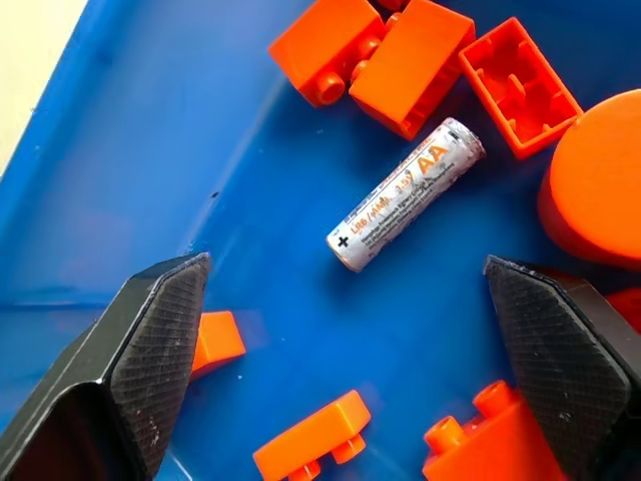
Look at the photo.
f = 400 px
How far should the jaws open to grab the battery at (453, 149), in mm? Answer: 12 millimeters.
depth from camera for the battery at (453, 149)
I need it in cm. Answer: 9.7 centimeters.
